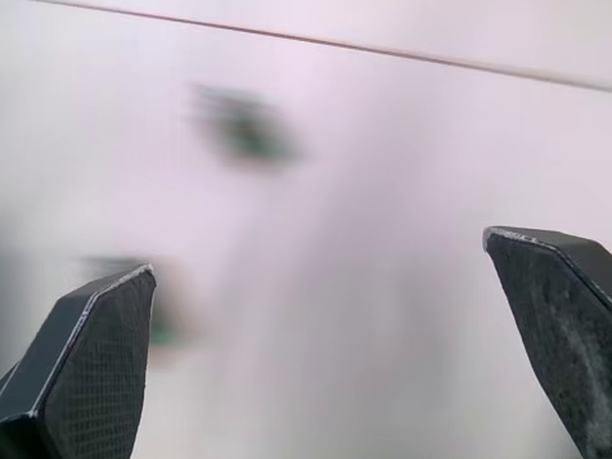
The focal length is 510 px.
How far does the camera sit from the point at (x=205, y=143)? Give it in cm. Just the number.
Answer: 25.5
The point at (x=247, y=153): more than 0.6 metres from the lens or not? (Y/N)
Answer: N
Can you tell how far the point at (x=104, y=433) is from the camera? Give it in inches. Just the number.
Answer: 2.8
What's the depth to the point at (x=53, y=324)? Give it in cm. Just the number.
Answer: 7.1
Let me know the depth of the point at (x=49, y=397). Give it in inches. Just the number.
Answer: 2.4
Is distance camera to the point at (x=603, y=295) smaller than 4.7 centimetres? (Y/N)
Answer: N
